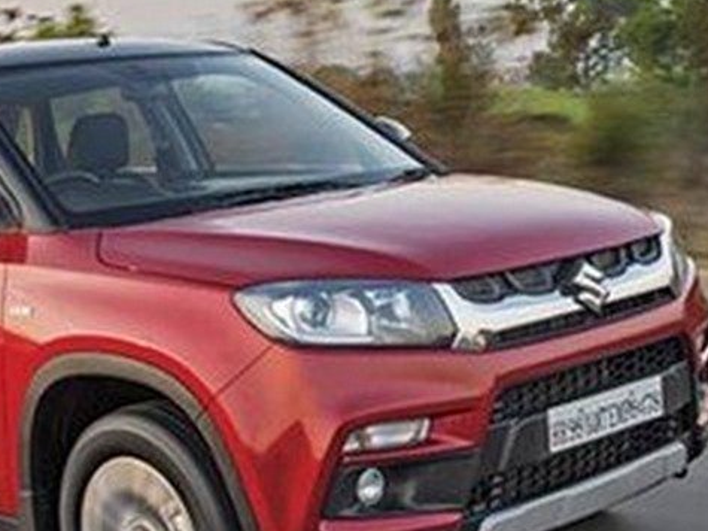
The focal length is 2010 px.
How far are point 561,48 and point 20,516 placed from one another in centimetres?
992

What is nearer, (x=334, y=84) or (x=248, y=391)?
(x=248, y=391)

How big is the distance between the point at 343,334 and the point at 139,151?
4.55 ft

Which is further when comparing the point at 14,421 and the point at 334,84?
the point at 334,84

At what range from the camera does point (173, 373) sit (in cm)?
492

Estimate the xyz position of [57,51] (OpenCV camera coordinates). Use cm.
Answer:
(-93, -67, 634)

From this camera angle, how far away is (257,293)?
4.82 m

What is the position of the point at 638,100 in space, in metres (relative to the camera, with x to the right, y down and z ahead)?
(2.11, -1.22, 14.79)

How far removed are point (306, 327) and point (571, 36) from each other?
10464 millimetres

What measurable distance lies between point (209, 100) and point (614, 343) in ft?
5.91

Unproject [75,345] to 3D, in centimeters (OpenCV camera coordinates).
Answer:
(-71, 20, 517)

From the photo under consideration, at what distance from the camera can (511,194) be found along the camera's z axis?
5.51m

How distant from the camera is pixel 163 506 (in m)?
5.10

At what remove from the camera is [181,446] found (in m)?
4.95

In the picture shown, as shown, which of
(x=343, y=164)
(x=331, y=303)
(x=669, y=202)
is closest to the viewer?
(x=331, y=303)

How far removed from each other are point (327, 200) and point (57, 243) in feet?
2.41

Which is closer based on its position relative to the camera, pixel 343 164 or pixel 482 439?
pixel 482 439

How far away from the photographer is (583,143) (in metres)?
15.1

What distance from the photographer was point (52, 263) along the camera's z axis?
5311 mm

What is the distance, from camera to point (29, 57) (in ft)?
20.5

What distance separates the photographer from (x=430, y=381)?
15.5ft

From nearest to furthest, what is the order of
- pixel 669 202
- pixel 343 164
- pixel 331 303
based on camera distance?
pixel 331 303, pixel 343 164, pixel 669 202

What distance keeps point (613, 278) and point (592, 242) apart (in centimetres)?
11
